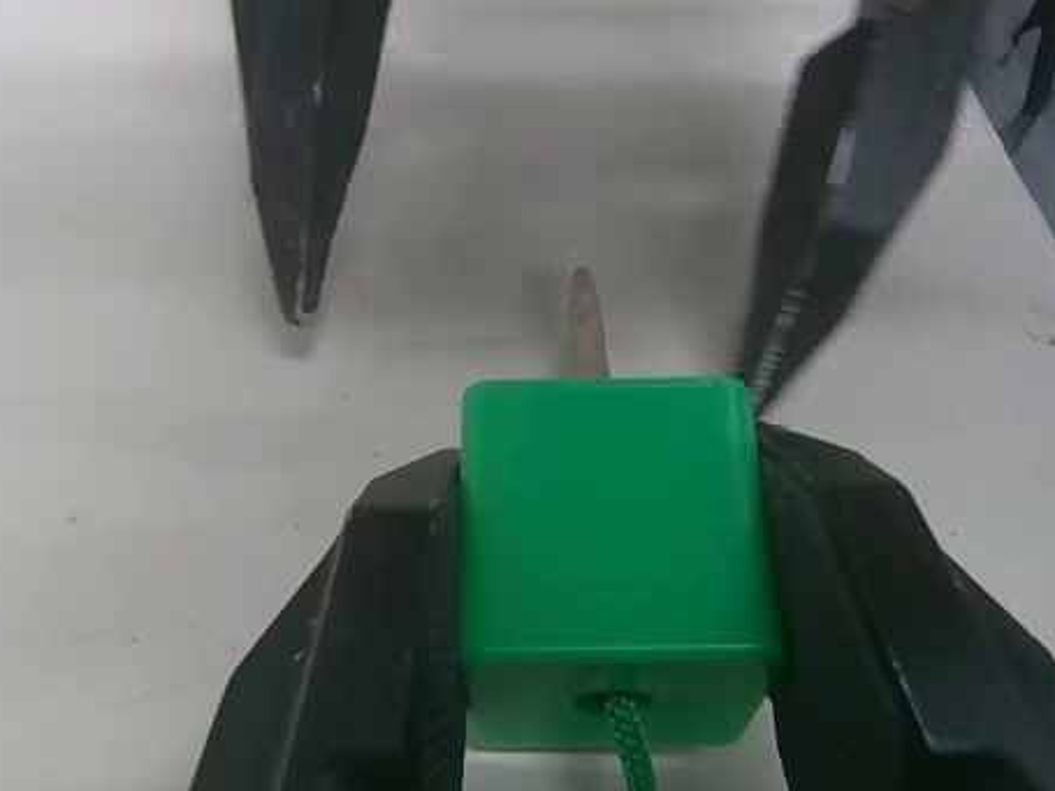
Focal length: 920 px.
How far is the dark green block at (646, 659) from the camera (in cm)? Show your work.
Real size ≈ 2.6 cm
Opposite edges: (464, 661), (780, 658)
Size in the image = sqrt((780 - 464)^2 + (661 - 658)^2) = 316 px
Distance from the camera = focal length * real size / size in the image = 920 * 2.6 / 316 = 7.6 cm
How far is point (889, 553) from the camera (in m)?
0.070
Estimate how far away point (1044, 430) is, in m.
0.126
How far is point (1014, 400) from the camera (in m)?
0.128
